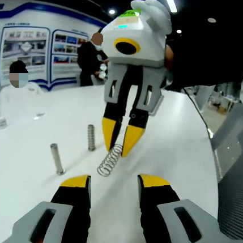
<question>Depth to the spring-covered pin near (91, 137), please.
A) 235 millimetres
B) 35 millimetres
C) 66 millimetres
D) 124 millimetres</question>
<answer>A</answer>
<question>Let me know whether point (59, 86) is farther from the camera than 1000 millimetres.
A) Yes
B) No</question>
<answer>A</answer>
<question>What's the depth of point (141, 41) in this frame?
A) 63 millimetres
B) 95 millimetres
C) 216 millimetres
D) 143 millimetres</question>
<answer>B</answer>
